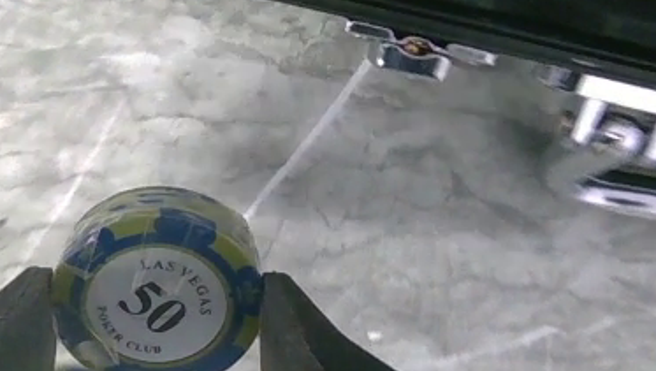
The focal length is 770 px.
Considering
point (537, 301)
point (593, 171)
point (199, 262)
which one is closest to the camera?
point (199, 262)

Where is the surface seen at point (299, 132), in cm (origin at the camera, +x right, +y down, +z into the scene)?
(-0.8, -1.3, 19.1)

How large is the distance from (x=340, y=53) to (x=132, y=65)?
50mm

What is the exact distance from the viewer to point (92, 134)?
0.187m

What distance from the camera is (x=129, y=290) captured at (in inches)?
5.40

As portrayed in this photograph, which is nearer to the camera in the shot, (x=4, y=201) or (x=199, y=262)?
(x=199, y=262)

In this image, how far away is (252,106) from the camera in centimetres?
18.7

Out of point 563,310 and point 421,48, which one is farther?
point 563,310

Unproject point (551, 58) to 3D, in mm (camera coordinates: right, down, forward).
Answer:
(40, -23, 149)

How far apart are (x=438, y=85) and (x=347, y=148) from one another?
0.026 meters

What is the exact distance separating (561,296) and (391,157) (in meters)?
0.060

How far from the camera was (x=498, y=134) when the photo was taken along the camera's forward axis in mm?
194

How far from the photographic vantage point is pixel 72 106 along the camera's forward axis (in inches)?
7.24

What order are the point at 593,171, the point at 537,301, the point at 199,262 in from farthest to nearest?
1. the point at 537,301
2. the point at 593,171
3. the point at 199,262

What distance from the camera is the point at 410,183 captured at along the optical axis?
0.649 ft

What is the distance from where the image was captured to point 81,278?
13.5cm

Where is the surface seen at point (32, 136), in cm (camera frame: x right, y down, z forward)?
(-7.6, -1.3, 18.6)

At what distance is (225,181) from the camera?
194 millimetres

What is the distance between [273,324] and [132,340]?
0.035 m

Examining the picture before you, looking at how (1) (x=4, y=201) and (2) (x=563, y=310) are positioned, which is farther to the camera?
(2) (x=563, y=310)

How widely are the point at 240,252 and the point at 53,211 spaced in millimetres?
78

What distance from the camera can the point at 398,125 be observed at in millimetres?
192

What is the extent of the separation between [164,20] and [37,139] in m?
0.046
